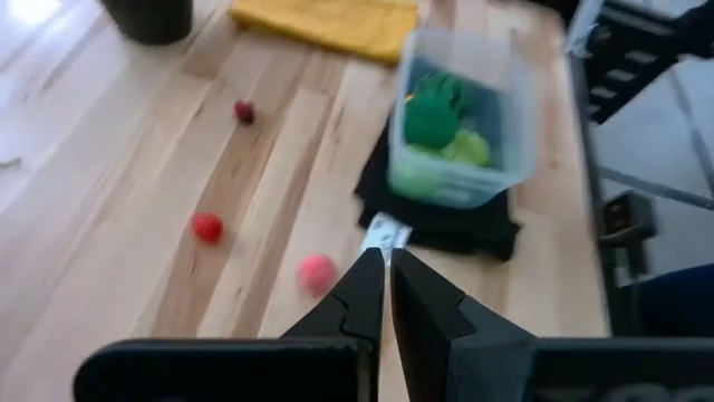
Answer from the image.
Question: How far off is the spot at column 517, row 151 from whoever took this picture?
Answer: 33.0 cm

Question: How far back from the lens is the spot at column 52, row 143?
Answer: 32.1 cm

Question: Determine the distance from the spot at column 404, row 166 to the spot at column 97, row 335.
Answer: 26.7 cm

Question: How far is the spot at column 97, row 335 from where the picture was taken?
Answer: 26.1 cm

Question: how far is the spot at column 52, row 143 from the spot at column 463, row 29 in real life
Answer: 52.3 cm

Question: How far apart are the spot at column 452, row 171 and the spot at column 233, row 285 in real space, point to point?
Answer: 20.1 cm

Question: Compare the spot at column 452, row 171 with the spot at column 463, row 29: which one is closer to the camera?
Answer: the spot at column 452, row 171

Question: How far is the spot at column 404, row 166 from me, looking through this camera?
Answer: 30.9 cm

